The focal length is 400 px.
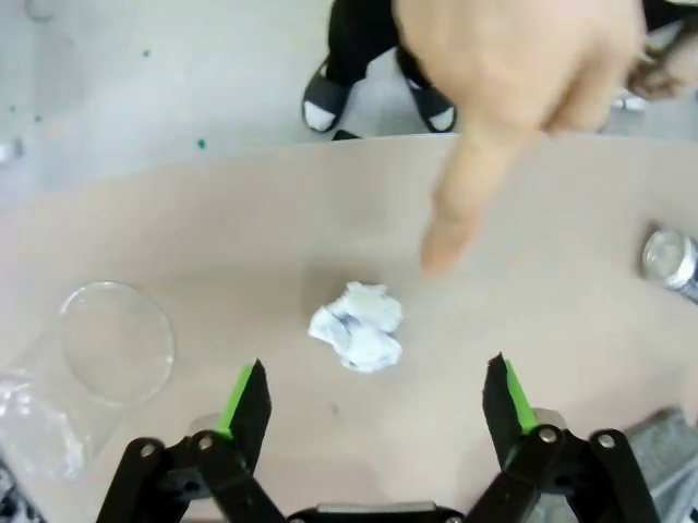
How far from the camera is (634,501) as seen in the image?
62mm

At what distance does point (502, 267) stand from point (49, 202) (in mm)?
305

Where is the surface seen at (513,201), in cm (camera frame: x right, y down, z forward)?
(10.5, -4.4, 24.4)

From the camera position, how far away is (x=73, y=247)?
0.685 feet

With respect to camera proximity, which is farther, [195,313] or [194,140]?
[194,140]

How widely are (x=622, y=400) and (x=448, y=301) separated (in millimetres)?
231

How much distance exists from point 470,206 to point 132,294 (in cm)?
20.4

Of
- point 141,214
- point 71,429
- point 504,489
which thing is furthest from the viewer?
point 71,429

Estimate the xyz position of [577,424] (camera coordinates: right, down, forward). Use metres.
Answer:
(0.204, 0.143, 0.299)

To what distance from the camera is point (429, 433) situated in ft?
0.899

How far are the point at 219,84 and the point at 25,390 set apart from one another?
96.1 centimetres

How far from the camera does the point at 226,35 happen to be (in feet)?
3.077

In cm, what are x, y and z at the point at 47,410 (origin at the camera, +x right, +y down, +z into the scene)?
(-24.2, 11.3, 22.9)

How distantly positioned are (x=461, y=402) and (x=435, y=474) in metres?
0.071

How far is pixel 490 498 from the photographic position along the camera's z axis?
74mm

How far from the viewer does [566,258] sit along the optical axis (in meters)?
0.259

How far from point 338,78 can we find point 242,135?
0.307m

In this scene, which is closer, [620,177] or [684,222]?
[620,177]

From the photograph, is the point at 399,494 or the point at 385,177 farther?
the point at 399,494

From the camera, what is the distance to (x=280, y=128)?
101.1 centimetres

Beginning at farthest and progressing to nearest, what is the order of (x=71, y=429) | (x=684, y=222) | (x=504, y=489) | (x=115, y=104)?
(x=115, y=104) > (x=684, y=222) > (x=71, y=429) > (x=504, y=489)

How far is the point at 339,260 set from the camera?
0.775ft

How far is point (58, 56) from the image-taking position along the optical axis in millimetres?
864
